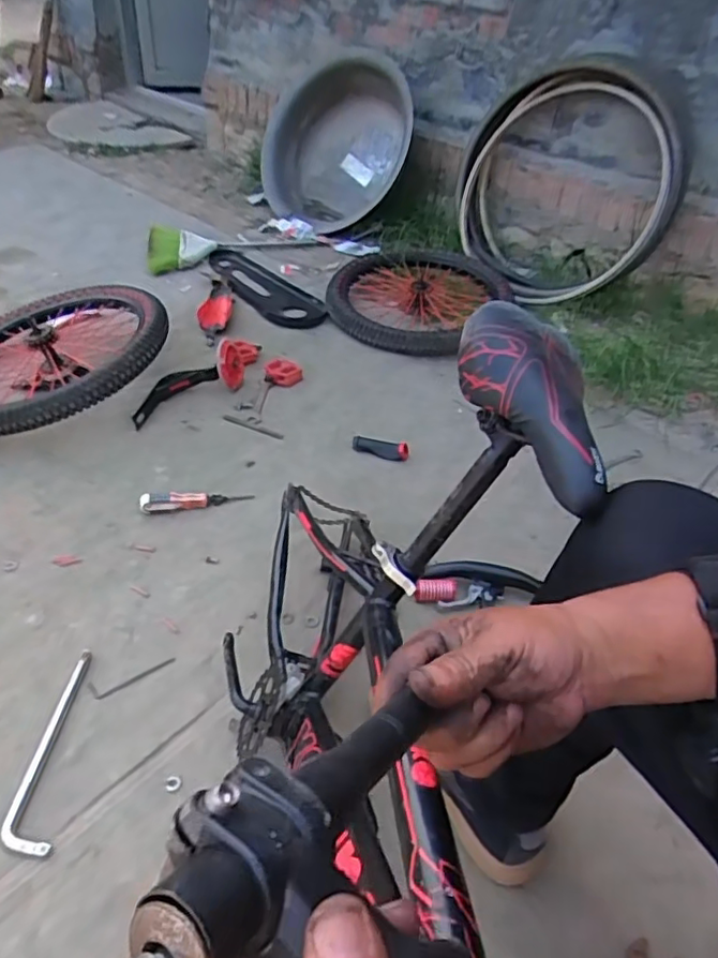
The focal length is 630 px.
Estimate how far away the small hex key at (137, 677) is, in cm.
86.4
